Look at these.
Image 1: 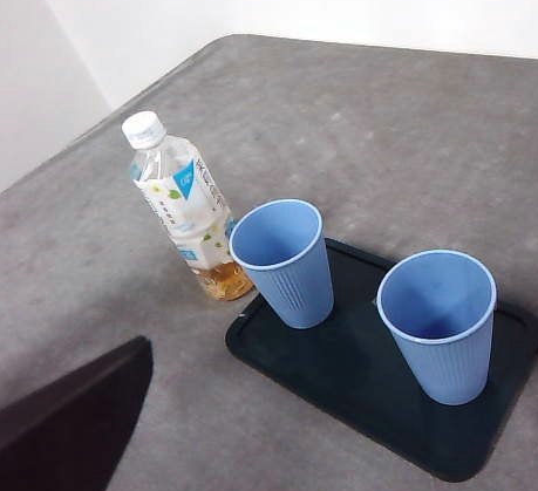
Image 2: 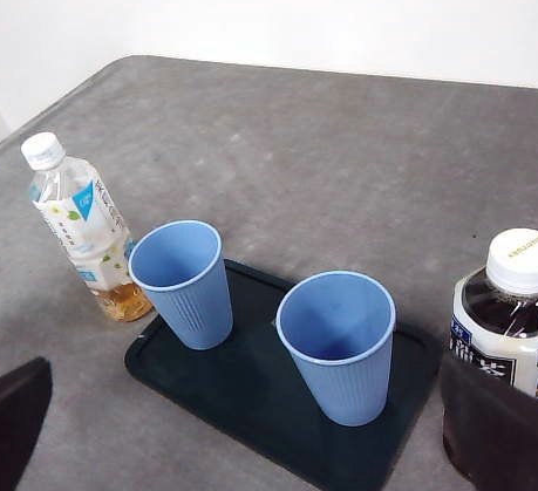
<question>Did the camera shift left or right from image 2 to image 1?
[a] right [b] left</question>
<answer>[b] left</answer>
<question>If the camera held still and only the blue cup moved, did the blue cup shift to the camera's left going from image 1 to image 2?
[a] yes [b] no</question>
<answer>[a] yes</answer>
